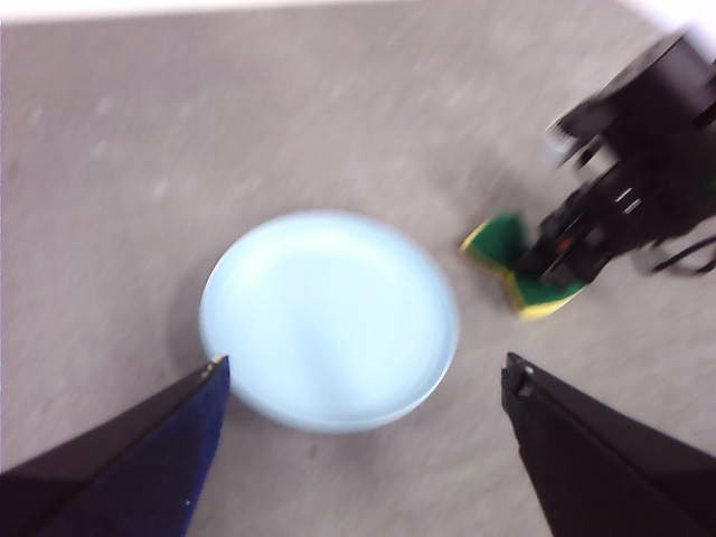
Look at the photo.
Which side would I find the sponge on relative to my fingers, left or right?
Right

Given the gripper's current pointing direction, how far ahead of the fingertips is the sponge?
13.3 inches

